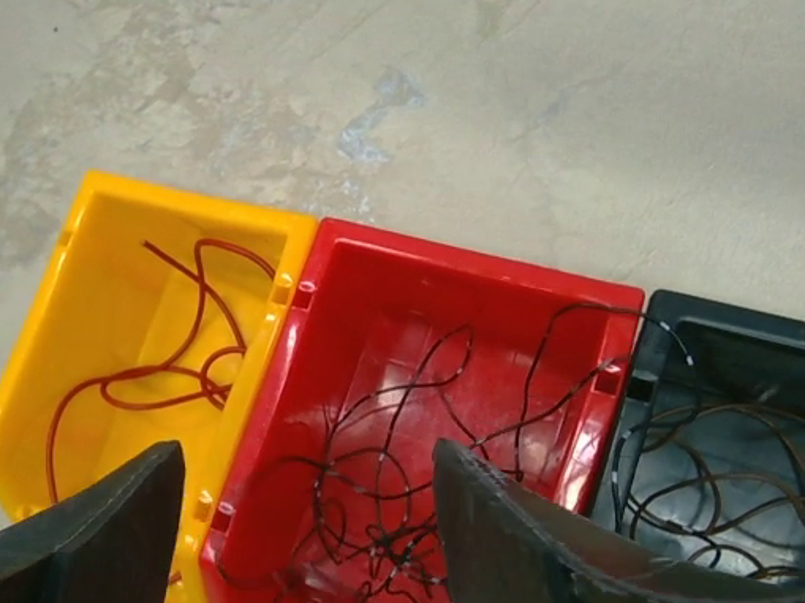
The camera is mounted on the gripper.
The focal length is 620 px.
If a curtain were drawn across the photo starting from the right edge, would the black bin at 726,325 be hidden before the centre is?

yes

Should the camera swing right or left to bring the black bin at 726,325 toward the centre of the view?

right

